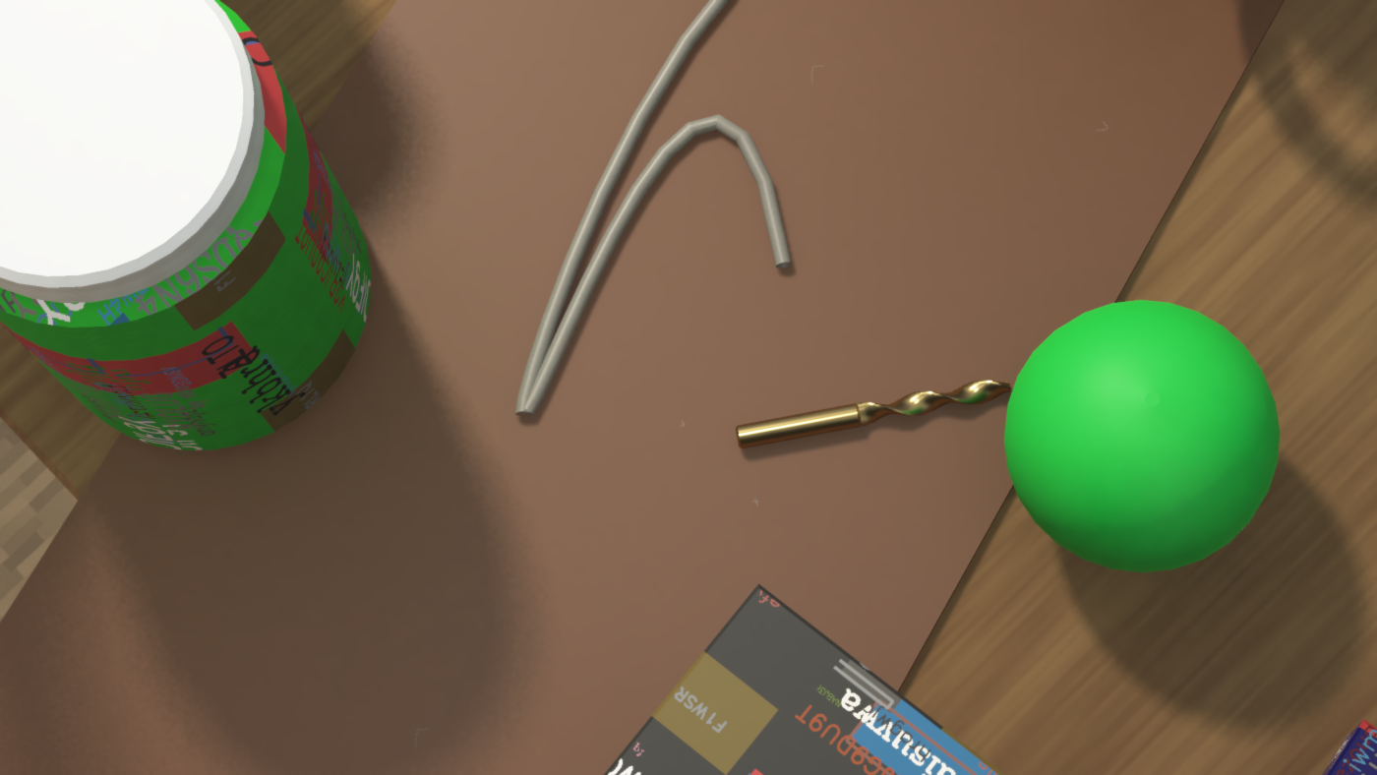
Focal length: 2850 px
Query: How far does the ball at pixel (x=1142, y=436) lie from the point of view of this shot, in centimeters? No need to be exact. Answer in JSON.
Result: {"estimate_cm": 67}
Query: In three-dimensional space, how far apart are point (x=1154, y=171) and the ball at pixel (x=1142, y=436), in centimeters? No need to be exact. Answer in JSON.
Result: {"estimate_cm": 11}
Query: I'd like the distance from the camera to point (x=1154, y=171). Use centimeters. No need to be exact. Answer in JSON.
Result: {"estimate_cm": 75}
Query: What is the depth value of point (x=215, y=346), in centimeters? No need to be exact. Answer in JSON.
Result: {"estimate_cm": 67}
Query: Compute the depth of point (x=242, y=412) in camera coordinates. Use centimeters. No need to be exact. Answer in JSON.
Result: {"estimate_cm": 72}
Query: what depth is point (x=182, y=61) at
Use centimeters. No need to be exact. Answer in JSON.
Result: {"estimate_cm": 63}
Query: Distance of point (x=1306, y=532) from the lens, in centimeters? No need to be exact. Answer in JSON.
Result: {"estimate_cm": 73}
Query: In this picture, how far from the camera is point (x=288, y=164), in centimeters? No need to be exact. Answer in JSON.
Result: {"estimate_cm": 65}
